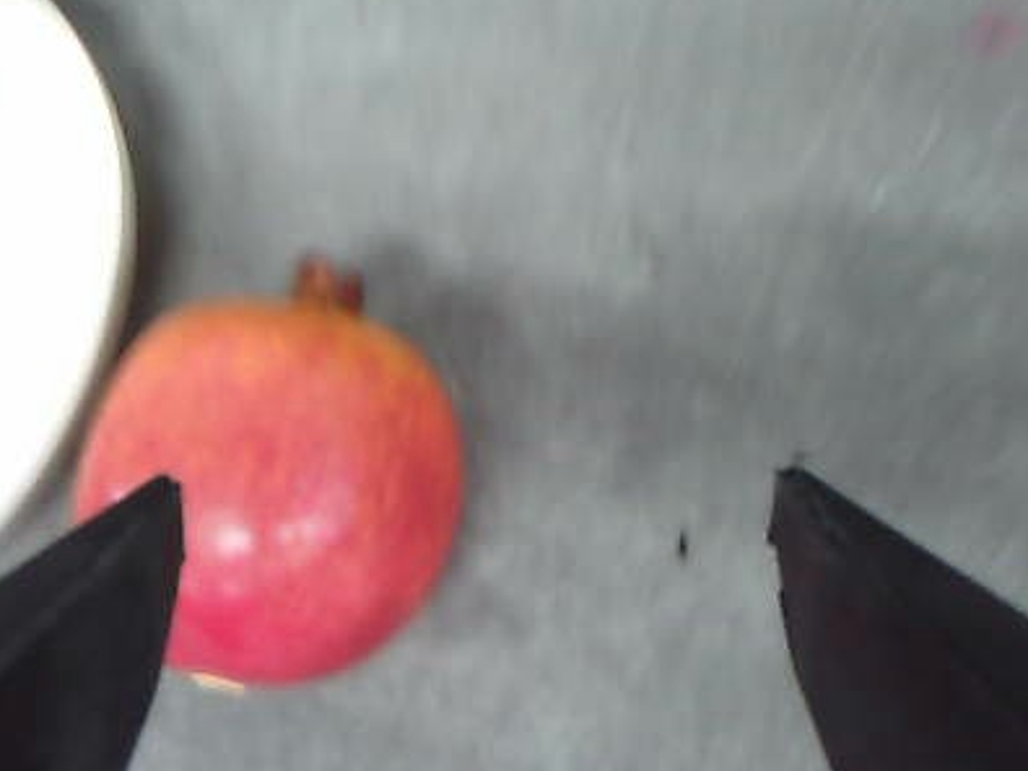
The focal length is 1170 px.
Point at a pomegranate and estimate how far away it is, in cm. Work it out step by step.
Location: (299, 421)
Opposite edges: (175, 313), (378, 642)
Apparent size = sqrt((378 - 175)**2 + (642 - 313)**2) = 387 px
Actual size ~ 7.4 cm
Distance from the camera = focal length * actual size / apparent size = 1170 * 7.4 / 387 = 22.4 cm
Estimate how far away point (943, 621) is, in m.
0.091
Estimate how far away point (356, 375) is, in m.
0.224
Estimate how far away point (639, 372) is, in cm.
26.3
